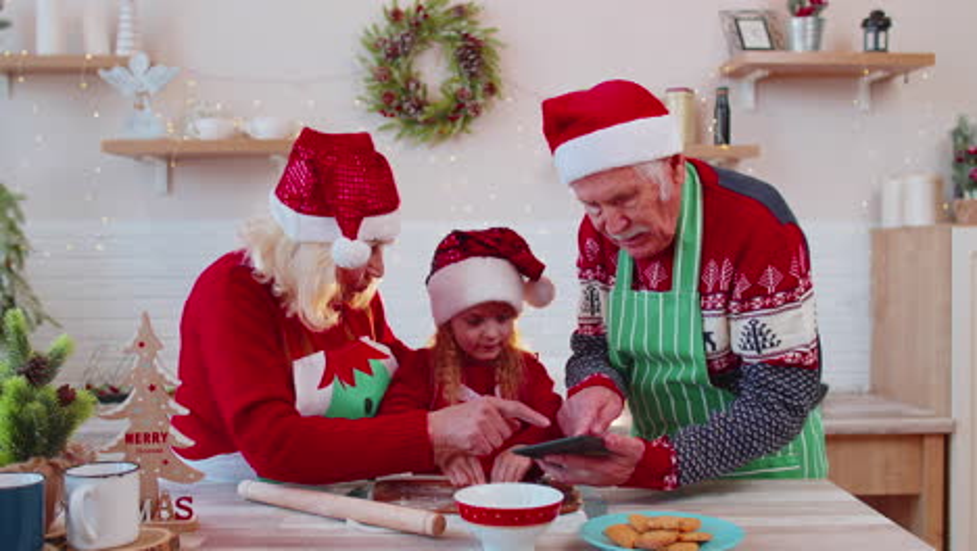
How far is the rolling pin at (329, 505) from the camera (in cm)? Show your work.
Edge pixels: (237, 488), (446, 527)
Actual size ≈ 33.6 cm
Size in pixels = √((446 - 237)² + (527 - 488)²) = 213 px
Focal length ≈ 1040 px
Depth = focal length × actual size / size in pixels = 1040 × 33.6 / 213 = 164.1 cm
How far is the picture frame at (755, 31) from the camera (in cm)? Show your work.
Edge pixels: (722, 31), (784, 31)
Actual size ≈ 24.3 cm
Size in pixels = 784 - 722 = 62 px
Depth = focal length × actual size / size in pixels = 1040 × 24.3 / 62 = 407.6 cm
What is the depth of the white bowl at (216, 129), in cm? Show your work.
Edge pixels: (190, 128), (236, 128)
Actual size ≈ 17.6 cm
Size in pixels = 236 - 190 = 46 px
Depth = focal length × actual size / size in pixels = 1040 × 17.6 / 46 = 397.9 cm
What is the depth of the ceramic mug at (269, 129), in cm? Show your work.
Edge pixels: (243, 127), (294, 128)
Actual size ≈ 19.7 cm
Size in pixels = √((294 - 243)² + (128 - 127)²) = 51 px
Depth = focal length × actual size / size in pixels = 1040 × 19.7 / 51 = 401.7 cm
